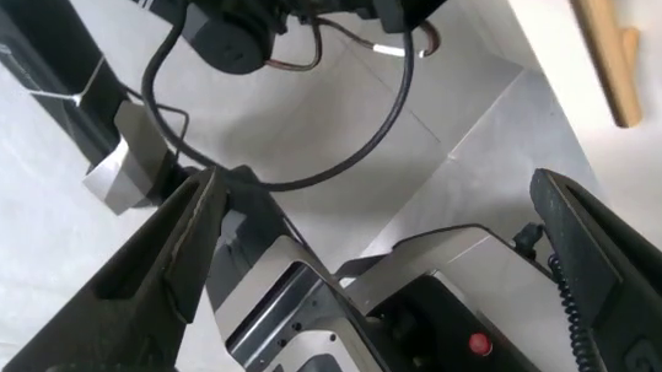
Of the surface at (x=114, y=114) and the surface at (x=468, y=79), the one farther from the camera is the surface at (x=468, y=79).
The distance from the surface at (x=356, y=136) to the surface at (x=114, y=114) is 45.8 centimeters.
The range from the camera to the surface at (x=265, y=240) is 56.5 centimeters.
